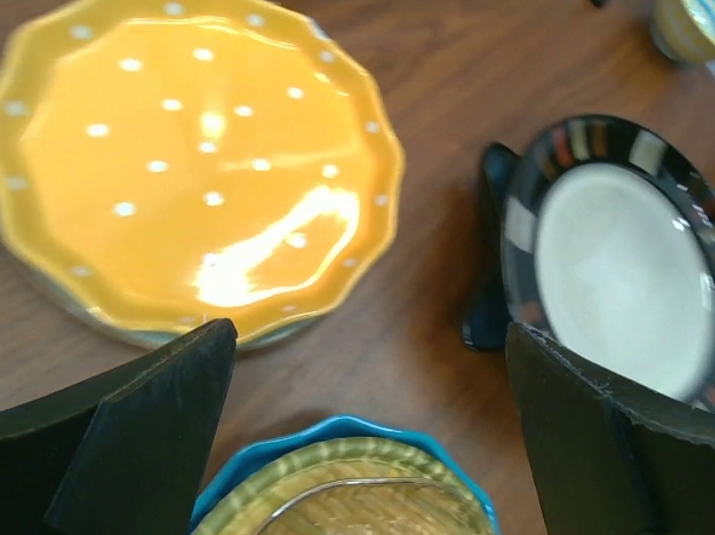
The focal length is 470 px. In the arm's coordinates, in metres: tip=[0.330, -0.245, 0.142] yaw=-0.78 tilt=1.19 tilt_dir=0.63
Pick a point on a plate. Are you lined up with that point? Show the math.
Plate: pixel (202, 157)
Spot straight below the gripper: (288, 363)
Error right in the image ≈ -0.058 m
Error up in the image ≈ 0.100 m
Image right, in the arm's axes = (cos(yaw), sin(yaw)) = (cos(-0.78), sin(-0.78)) = (0.711, -0.703)
Image up, in the arm's axes = (-sin(yaw), cos(yaw)) = (0.703, 0.711)
Move = error right * image right + error up * image up = -0.058 * (0.711, -0.703) + 0.100 * (0.703, 0.711) = (0.029, 0.112) m
Target = tip + move = (0.330, -0.245) + (0.029, 0.112) = (0.359, -0.133) m
Length of the move = sqrt(0.029^2 + 0.112^2) = 0.116 m
Lined up (within 0.02 m)? 0.116 >= 0.02, so no
